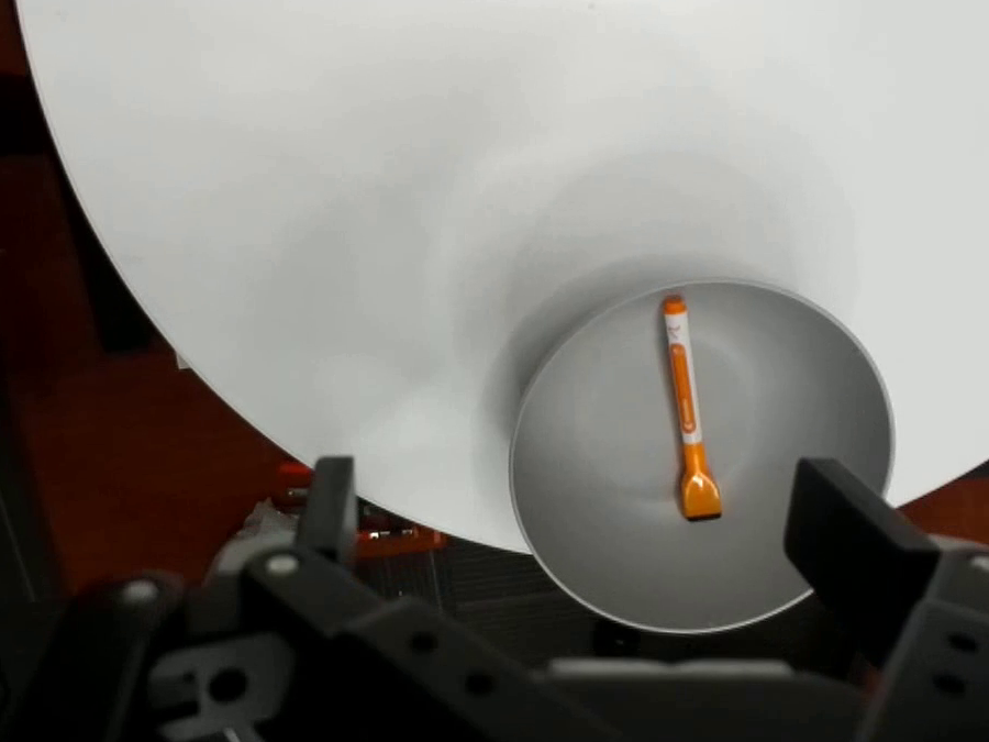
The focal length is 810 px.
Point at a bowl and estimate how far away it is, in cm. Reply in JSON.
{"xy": [599, 427], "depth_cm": 41.1}
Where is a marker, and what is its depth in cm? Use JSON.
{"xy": [684, 394], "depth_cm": 38.2}
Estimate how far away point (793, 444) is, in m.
0.398
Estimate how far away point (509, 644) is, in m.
1.456
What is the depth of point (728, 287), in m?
0.358
